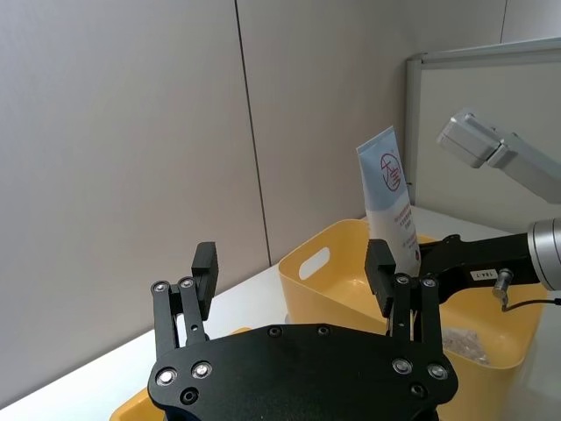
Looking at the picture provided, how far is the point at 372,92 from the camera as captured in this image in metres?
0.795

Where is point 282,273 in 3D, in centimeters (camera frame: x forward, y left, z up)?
(50.6, -0.4, -9.0)

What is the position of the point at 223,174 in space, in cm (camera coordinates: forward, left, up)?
(58.9, 9.5, 6.3)

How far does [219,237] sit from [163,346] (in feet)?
1.602

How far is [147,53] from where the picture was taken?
44.5cm

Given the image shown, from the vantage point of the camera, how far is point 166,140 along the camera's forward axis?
0.498m

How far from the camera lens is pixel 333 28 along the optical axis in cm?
65.3

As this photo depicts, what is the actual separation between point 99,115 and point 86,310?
0.872ft

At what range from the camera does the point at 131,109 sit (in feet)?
1.482

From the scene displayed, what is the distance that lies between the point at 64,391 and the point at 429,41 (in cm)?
106.2

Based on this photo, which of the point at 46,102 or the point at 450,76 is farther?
the point at 450,76

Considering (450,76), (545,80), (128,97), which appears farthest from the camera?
(450,76)

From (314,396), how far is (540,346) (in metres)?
0.559

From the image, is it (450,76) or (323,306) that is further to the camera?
(450,76)

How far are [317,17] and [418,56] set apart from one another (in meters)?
0.332

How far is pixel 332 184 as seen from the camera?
79.6 cm

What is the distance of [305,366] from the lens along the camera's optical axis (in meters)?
0.109

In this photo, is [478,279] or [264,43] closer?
[478,279]

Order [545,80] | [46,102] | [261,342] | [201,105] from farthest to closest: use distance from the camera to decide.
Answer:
[545,80] → [201,105] → [46,102] → [261,342]

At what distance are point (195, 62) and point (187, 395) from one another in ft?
1.587

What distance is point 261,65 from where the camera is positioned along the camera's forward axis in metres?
0.570

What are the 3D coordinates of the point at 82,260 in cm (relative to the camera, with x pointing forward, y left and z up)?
(45.7, 26.3, -6.5)

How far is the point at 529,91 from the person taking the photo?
678 mm
